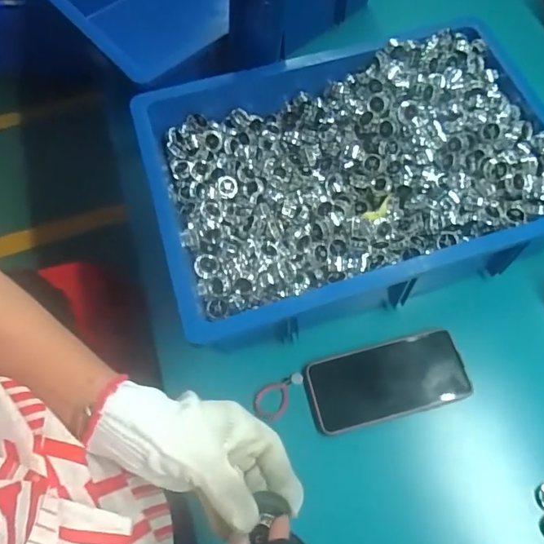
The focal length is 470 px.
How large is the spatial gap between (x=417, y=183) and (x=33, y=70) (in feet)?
5.642

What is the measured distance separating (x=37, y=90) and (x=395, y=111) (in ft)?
5.536

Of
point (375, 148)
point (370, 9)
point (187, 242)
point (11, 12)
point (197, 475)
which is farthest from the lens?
point (11, 12)

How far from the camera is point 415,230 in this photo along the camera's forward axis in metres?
0.524

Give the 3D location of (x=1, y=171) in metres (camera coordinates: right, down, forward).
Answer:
(-1.135, -0.421, 2.094)

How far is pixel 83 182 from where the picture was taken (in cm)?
198.5

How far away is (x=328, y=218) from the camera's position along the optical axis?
0.516 metres

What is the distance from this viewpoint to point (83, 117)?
1.790 metres

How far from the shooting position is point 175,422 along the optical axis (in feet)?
1.084

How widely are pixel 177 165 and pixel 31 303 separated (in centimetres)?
27.6

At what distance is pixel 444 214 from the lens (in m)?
0.516

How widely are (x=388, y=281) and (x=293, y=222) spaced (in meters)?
0.123

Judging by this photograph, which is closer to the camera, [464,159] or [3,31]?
[464,159]

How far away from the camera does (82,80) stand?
1683 millimetres

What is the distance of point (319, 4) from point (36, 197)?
171.4 cm

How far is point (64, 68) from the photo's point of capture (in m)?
1.696

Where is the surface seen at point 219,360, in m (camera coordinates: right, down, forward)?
(-0.058, 0.101, 0.540)

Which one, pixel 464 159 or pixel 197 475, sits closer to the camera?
pixel 197 475

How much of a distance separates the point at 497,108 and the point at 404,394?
1.181 feet

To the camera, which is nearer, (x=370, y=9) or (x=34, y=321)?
(x=34, y=321)

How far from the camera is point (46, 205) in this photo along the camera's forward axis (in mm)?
2091

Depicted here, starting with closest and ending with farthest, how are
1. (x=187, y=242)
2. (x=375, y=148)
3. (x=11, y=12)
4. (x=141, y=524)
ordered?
(x=141, y=524) → (x=187, y=242) → (x=375, y=148) → (x=11, y=12)

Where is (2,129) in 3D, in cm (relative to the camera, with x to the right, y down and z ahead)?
(-107.3, -57.0, 198.9)
